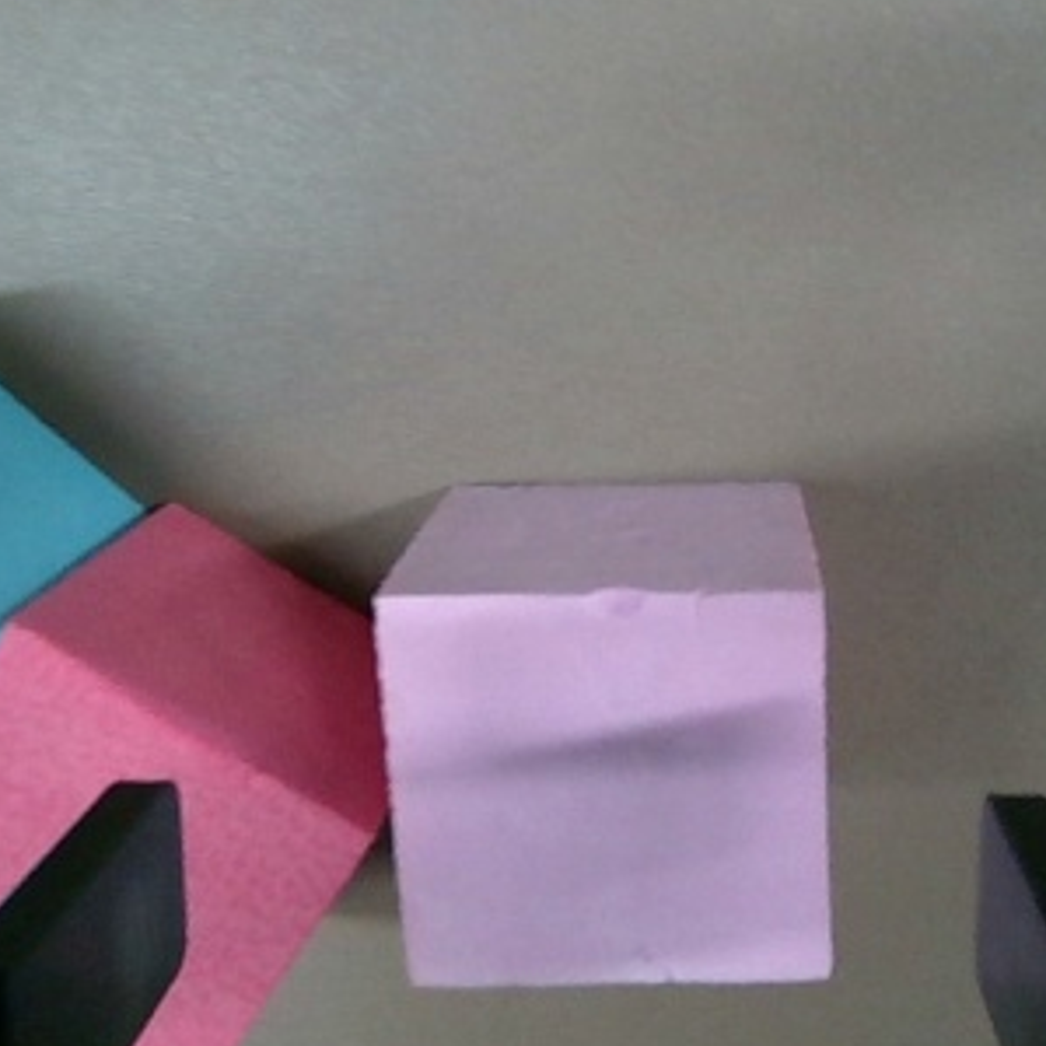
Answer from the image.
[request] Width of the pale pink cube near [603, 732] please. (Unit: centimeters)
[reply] 6.2 centimeters
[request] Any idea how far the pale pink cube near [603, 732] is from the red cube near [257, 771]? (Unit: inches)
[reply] 2.0 inches
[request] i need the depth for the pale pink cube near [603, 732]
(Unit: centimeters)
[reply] 19.1 centimeters
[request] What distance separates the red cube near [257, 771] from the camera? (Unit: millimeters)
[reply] 194 millimeters
